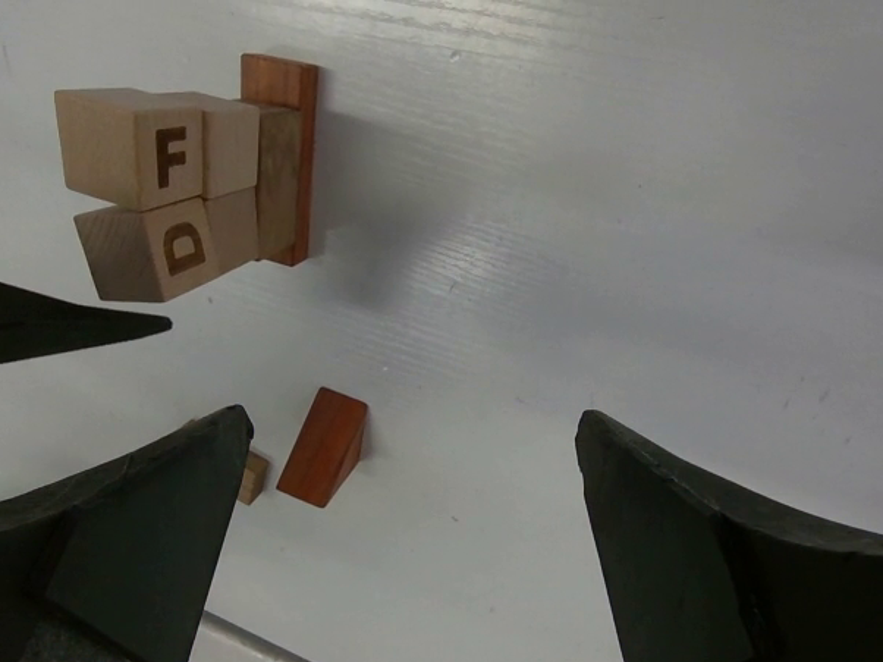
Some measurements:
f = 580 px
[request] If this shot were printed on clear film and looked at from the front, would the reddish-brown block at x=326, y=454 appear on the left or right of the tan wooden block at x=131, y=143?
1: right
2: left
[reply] 1
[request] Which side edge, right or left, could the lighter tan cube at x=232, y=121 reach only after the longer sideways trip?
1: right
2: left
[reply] 1
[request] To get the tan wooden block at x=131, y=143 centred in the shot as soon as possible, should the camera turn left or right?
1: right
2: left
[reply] 2
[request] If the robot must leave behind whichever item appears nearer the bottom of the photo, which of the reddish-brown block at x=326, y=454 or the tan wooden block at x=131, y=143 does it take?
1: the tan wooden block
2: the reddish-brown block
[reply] 1
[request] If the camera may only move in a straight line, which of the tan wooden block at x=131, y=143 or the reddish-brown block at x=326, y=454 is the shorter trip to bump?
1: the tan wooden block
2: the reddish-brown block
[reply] 1
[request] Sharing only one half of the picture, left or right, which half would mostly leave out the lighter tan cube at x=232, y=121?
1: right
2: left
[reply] 1
